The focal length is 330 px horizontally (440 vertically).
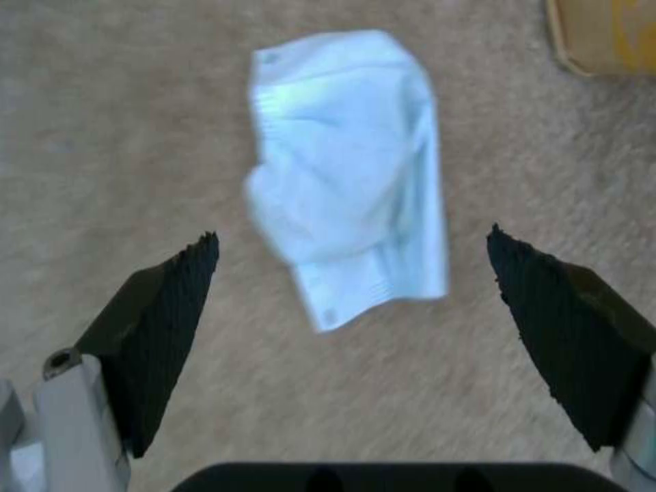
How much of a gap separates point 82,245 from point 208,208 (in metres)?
0.09

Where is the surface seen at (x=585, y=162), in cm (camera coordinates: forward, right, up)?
(17.8, 13.7, 3.4)

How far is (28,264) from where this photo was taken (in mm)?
220

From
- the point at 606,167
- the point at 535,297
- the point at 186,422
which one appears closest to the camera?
the point at 535,297

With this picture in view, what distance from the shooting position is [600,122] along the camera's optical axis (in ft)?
0.58

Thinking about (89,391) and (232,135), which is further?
(232,135)

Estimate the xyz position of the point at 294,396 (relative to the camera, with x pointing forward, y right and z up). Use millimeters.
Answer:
(207, -21, -70)

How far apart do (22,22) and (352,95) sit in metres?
0.21

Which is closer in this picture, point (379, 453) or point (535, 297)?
point (535, 297)

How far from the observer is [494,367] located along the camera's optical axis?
191mm

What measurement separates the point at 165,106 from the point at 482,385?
224 mm

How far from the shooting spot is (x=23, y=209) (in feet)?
0.71

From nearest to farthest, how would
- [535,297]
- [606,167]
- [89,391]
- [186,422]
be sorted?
[89,391], [535,297], [606,167], [186,422]

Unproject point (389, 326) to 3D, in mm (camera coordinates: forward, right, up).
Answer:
(196, 36, -35)

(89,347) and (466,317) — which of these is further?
(466,317)

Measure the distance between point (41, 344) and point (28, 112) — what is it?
113 millimetres

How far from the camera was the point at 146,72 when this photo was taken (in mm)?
199

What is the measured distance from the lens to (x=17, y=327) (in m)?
0.23

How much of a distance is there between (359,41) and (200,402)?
187 millimetres

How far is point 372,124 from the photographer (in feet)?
0.55

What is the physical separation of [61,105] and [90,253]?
0.233ft

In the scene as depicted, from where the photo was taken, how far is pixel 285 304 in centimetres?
20.3

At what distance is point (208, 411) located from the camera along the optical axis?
0.21m
